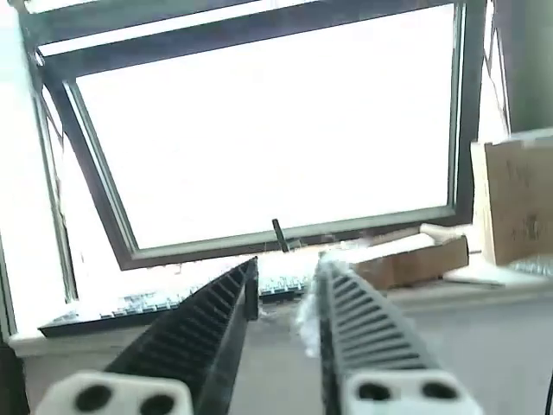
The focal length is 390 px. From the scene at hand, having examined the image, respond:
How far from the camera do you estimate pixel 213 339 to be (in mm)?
93

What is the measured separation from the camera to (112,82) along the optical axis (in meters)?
0.719

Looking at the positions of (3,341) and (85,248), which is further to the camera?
(85,248)

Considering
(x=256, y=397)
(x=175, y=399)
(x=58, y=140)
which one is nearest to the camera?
(x=175, y=399)

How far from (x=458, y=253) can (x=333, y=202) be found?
0.309 meters

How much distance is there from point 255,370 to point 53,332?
31.1 centimetres

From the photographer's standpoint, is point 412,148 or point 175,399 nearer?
point 175,399

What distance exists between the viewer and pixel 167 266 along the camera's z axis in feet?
2.758

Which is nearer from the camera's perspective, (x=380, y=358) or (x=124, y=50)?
(x=380, y=358)

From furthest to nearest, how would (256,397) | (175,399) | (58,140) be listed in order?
(58,140), (256,397), (175,399)

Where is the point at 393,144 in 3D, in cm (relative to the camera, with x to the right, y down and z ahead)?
(23.4, -12.7, 77.9)

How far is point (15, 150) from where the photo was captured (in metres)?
0.644

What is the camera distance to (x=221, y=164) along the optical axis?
79.1cm

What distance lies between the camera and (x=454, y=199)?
78.6 cm

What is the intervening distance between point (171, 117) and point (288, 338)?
461mm

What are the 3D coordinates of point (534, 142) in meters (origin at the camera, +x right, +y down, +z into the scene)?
(0.375, -0.096, 0.569)

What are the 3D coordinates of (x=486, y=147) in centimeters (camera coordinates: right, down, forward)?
(30.8, -8.9, 57.6)

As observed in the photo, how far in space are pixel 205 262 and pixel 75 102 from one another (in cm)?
39.4

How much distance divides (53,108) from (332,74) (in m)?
0.513

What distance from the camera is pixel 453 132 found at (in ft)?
2.455

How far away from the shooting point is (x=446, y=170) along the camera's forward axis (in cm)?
79.5

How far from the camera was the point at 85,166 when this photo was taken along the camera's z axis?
0.747 m

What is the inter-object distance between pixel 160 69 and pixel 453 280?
60.7 centimetres
